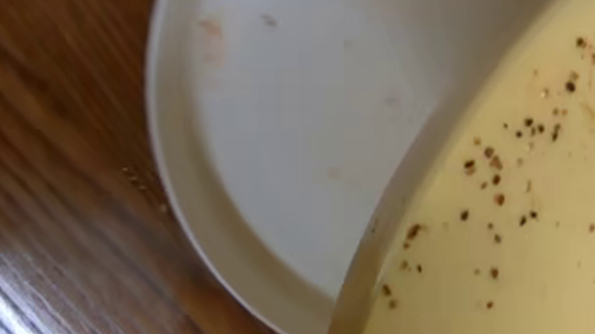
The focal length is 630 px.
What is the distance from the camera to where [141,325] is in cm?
22.3

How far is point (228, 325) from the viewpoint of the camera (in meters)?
0.223

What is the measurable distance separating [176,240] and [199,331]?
3.4cm

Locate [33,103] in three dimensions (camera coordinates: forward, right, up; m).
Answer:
(0.212, -0.087, 0.021)

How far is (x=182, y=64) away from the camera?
0.669 ft

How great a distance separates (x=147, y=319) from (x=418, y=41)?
135 mm

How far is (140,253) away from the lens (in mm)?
219

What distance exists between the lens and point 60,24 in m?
0.210

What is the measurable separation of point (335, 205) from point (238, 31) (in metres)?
0.065

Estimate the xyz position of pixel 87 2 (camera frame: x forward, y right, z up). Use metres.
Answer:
(0.209, -0.067, 0.052)

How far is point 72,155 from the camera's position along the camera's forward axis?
0.215 metres

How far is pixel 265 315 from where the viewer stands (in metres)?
0.212

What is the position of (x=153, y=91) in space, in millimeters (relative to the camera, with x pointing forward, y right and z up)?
(192, -43, 22)

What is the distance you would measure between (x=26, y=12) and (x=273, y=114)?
0.086 m

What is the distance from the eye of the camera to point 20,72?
21.1 centimetres

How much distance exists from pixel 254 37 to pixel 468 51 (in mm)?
71

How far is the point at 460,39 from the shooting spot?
213 millimetres

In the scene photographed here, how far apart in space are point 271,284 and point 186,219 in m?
0.041
